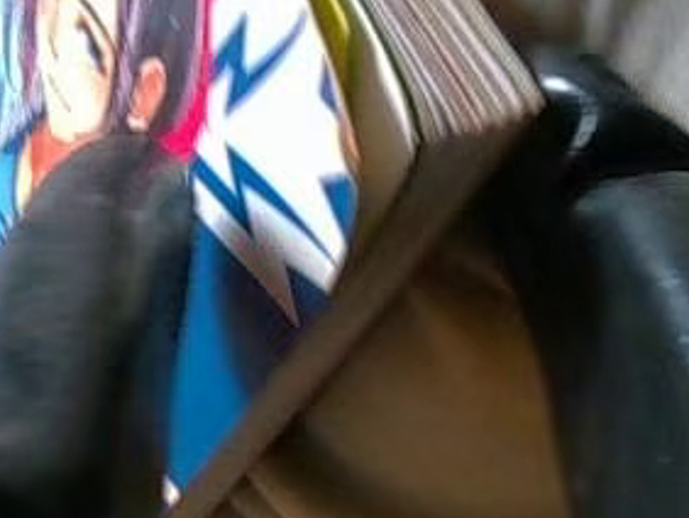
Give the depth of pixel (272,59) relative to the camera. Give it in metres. 0.092
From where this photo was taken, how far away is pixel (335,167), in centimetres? 8.4
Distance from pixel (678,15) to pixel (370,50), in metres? 0.026
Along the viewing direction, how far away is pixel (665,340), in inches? 2.5
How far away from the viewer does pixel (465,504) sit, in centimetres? 10.1
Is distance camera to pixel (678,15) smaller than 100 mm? yes
